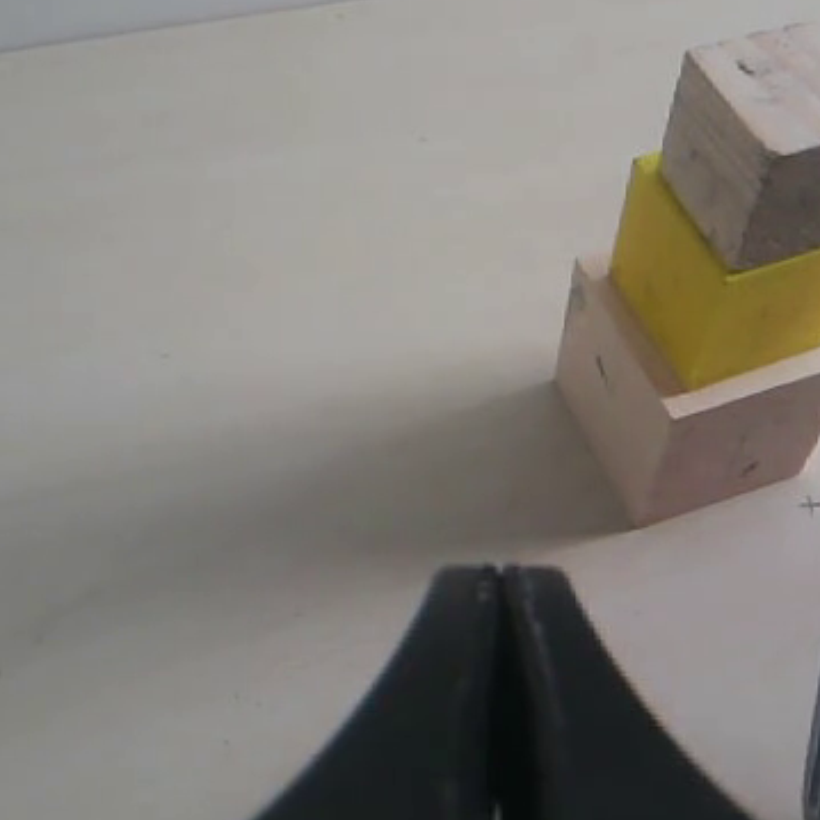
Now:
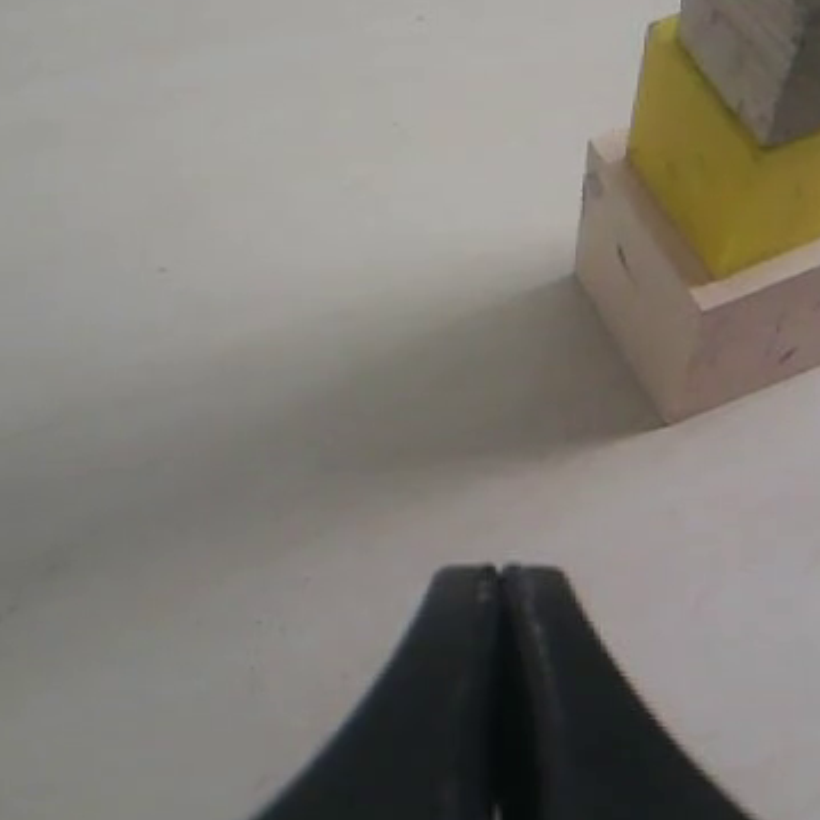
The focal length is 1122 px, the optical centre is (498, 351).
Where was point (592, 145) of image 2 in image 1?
[578, 262]
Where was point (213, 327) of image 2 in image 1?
[209, 414]
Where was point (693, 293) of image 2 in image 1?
[665, 402]
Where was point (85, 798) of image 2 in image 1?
out of view
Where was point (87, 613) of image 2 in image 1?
[70, 682]
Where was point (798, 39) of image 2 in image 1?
[764, 179]
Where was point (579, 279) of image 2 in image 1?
[558, 386]
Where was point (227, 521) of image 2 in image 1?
[211, 600]
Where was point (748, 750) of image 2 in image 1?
out of view
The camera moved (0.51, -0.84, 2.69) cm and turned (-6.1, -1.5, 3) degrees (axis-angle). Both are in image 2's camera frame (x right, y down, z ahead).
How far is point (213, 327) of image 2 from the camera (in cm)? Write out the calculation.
Match in image 1: (209, 414)
Lens distortion: small
Without the rotation = (209, 414) rotated by (6.1, 1.5, -3) degrees = (241, 309)
Shift in x = 241 − 213 = 28 px
Pixels from centre = 241 − 498 = -257 px
Depth = (focal length × move right − pixels from centre × move ahead) ÷ shift = (1122 × 0.51 − (-257) × 2.69) ÷ 28 = (572.22 − (-691.33)) ÷ 28 = 1263.55 ÷ 28 = 45.1 cm
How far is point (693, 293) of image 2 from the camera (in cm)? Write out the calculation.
Match in image 1: (665, 402)
Lens distortion: small
Without the rotation = (665, 402) rotated by (6.1, 1.5, -3) degrees = (695, 273)
Shift in y = 273 − 293 = -20 px
Pixels from centre = 273 − 351 = -78 px
Depth = (focal length × move down − pixels from centre × move ahead) ÷ shift = (1122 × (-0.84) − (-78) × 2.69) ÷ (-20) = (-942.48 − (-209.82)) ÷ (-20) = -732.66 ÷ (-20) = 36.6 cm
